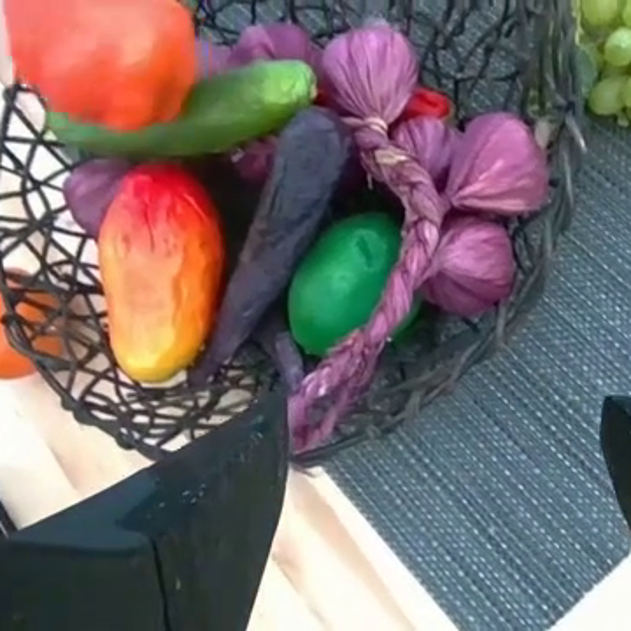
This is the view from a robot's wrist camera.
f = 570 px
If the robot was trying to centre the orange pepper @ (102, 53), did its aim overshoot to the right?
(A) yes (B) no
(A)
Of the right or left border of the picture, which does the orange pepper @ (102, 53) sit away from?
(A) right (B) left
(A)
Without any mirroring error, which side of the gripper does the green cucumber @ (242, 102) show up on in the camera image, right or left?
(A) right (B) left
(B)
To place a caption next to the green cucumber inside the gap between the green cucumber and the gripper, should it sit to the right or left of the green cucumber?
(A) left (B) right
(B)
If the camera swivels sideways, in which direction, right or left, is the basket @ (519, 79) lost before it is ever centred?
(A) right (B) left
(B)
